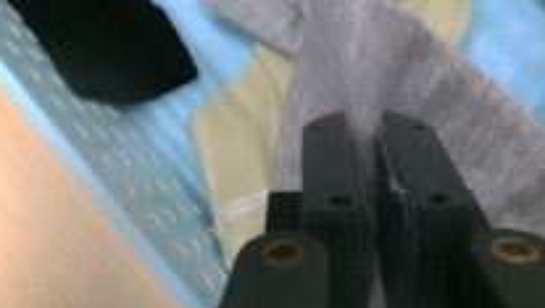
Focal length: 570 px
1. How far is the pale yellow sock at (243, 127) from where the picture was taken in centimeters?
27.6
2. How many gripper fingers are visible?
Two fingers
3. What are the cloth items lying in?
A blue plastic basket
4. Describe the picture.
A black gripper is over grey ribbed fabric in a blue basket with holes in its side, alongside pale yellow and black cloth items.
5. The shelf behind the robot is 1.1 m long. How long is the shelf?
The shelf is 1.1 m long.
